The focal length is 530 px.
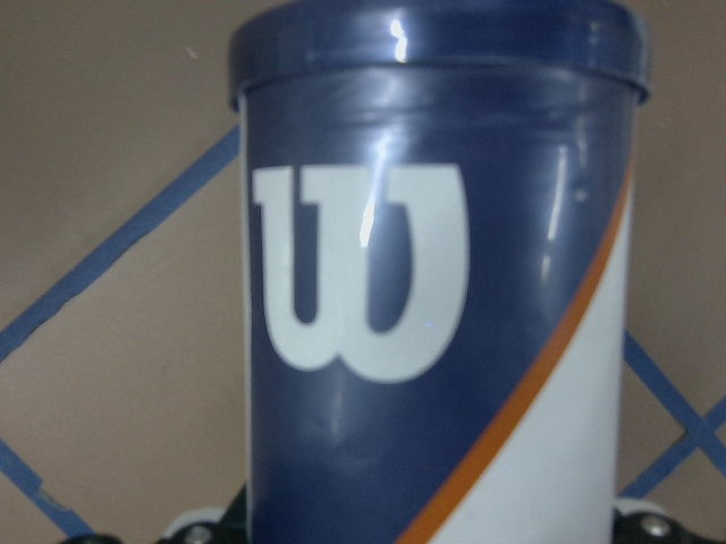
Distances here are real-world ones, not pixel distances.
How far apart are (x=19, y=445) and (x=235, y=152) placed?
0.517ft

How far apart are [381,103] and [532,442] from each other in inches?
2.12

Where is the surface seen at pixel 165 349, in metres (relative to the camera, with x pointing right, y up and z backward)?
(-0.088, -0.033, -0.232)

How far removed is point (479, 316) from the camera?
0.074m

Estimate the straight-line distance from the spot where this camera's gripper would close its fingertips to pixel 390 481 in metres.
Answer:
0.087

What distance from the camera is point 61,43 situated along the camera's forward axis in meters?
0.222

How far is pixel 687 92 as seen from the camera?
0.258m

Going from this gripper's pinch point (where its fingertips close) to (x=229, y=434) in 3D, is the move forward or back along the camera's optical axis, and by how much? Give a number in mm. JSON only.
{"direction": "forward", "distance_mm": 76}

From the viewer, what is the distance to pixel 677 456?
26.5 centimetres

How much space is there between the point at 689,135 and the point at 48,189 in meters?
0.299

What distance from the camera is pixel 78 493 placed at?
230 millimetres

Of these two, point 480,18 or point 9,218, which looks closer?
point 480,18

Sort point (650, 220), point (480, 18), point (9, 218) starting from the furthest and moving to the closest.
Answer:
point (650, 220) → point (9, 218) → point (480, 18)

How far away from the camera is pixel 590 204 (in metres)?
0.077

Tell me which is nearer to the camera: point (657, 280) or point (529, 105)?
point (529, 105)

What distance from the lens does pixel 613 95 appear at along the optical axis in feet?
0.255

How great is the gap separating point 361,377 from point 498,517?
30mm

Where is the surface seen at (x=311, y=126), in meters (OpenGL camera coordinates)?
(-0.008, 0.021, -0.075)

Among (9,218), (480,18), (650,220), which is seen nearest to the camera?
(480,18)

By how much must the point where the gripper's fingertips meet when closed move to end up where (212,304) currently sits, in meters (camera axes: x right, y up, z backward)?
(-0.080, 0.044, -0.073)

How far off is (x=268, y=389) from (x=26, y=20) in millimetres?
222

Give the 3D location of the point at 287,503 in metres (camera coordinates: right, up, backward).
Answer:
(-0.013, -0.038, -0.088)

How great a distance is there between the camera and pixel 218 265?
23.3cm

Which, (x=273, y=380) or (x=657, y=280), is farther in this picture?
(x=657, y=280)

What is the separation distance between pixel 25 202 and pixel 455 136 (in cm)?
21.7

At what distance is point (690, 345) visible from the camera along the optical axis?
26.3 cm

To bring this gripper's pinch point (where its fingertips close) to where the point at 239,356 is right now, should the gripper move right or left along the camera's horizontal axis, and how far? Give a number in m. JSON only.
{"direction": "left", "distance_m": 0.068}
